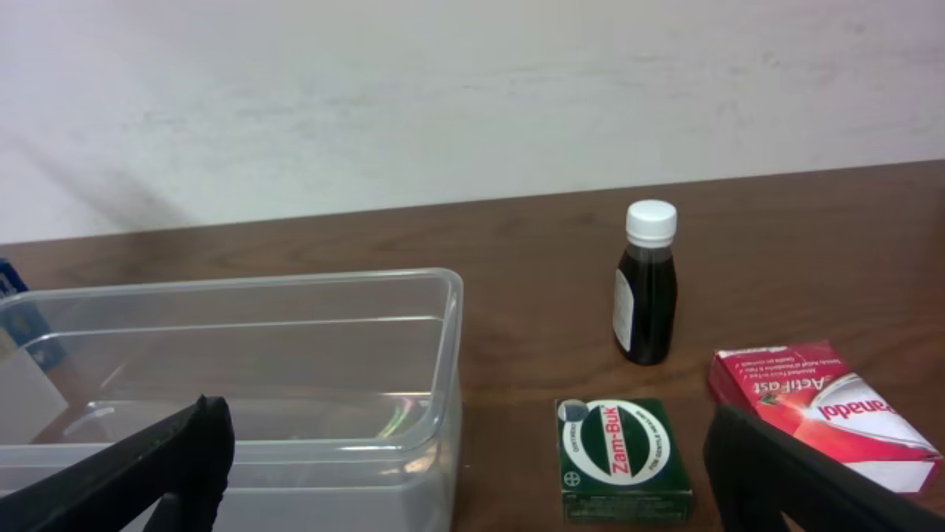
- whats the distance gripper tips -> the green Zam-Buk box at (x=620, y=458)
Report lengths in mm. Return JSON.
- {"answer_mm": 186}
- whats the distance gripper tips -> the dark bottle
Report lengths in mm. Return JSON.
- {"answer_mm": 242}
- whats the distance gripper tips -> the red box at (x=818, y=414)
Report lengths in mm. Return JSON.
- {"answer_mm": 243}
